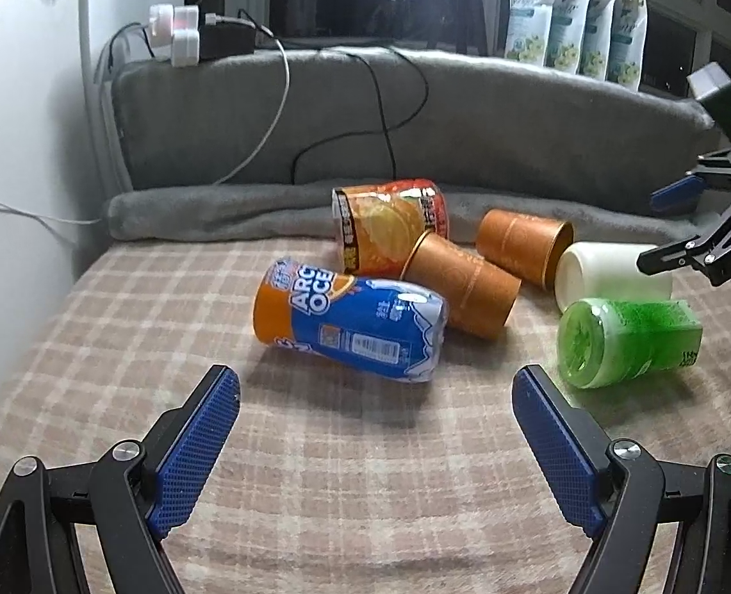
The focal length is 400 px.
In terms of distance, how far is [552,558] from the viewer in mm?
157

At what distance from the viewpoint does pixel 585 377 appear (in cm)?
23.2

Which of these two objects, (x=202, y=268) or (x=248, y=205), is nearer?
(x=202, y=268)

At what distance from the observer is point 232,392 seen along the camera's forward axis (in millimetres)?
108

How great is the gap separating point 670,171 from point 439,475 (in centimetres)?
49.4

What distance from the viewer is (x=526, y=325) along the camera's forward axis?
311mm

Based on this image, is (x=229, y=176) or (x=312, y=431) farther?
(x=229, y=176)

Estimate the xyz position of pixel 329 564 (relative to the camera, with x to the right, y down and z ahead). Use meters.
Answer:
(-0.018, 0.133, 0.162)

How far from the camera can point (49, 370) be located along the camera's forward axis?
24.2 cm

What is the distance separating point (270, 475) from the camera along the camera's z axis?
0.203 metres

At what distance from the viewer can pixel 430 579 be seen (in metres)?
0.155

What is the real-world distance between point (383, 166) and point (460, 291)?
8.10 inches

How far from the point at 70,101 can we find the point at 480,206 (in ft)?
1.656

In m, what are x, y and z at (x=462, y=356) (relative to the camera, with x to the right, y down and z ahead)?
(0.071, 0.045, 0.284)

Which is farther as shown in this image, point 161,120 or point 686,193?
point 161,120

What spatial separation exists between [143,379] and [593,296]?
344 millimetres

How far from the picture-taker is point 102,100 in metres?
0.360

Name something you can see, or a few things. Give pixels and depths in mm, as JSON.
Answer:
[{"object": "power strip", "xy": [186, 35], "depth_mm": 315}, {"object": "grey rolled blanket", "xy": [255, 208], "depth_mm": 402}]
